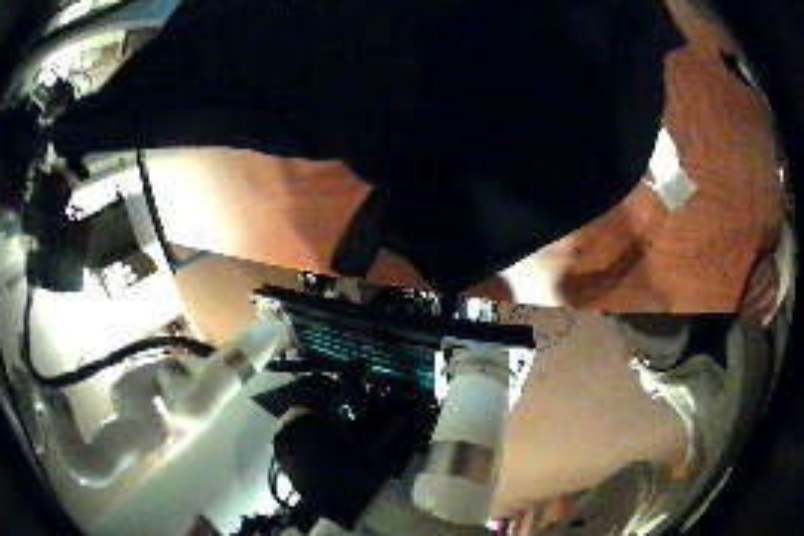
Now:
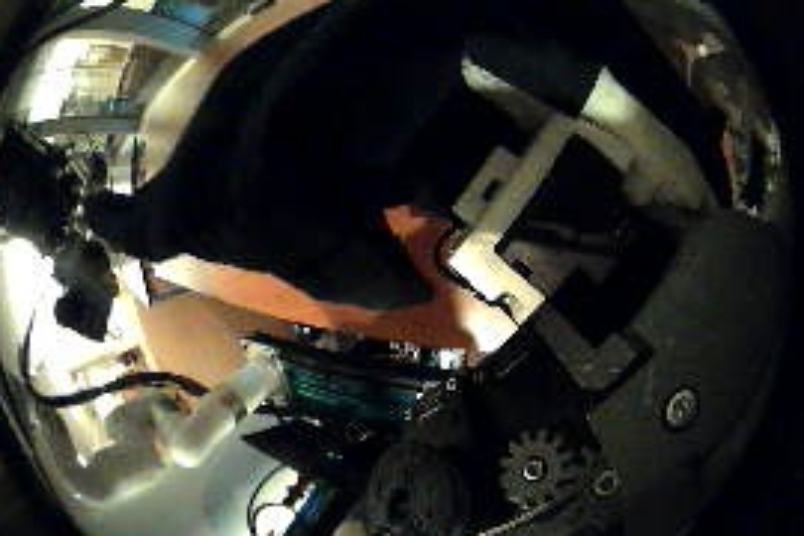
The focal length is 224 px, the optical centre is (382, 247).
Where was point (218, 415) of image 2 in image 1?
[224, 376]
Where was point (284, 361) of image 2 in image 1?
[291, 314]
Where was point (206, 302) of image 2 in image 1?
[236, 263]
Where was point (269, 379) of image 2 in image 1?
[277, 334]
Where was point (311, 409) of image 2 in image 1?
[324, 364]
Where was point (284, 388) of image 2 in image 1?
[294, 343]
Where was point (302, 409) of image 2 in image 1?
[316, 364]
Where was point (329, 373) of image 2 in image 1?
[337, 326]
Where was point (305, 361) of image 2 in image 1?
[311, 313]
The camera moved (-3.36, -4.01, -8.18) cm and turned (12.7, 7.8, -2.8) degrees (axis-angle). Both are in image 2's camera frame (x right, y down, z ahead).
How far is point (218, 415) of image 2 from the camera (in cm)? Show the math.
In image 1: (224, 376)
Lens distortion: too large to triangulate
Estimated depth ≈ 31.2 cm
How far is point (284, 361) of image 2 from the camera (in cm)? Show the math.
In image 1: (291, 314)
Lens distortion: too large to triangulate
Estimated depth ≈ 46.5 cm
